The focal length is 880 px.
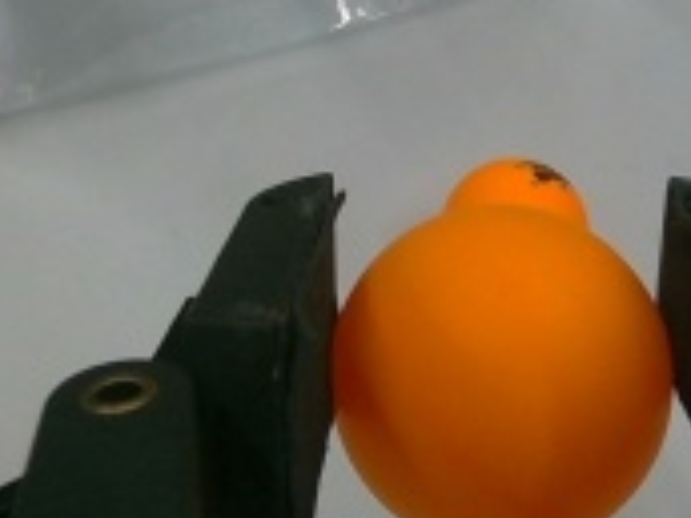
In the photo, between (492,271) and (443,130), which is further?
(443,130)

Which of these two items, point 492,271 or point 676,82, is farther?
point 676,82

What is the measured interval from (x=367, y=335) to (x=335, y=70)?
21.3cm

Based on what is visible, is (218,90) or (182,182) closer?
(182,182)

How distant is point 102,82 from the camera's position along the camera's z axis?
0.921ft

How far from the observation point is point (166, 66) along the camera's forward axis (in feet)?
0.939

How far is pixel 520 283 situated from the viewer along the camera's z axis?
0.084m

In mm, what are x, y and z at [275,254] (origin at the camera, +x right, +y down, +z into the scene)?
(-7, -1, 86)

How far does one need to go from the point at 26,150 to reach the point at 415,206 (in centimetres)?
11.5

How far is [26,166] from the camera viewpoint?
0.851ft

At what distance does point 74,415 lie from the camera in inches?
2.68

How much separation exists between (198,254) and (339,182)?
0.047 meters

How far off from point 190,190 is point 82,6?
0.090 m

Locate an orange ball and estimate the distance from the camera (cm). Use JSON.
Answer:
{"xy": [504, 379], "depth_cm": 8.1}

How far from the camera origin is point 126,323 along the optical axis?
0.233m

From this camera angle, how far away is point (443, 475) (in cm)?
8.3

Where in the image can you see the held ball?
[512,190]

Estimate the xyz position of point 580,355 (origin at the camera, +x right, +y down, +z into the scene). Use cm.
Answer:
(2.2, 0.9, 8.1)

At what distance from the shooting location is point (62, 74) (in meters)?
0.281
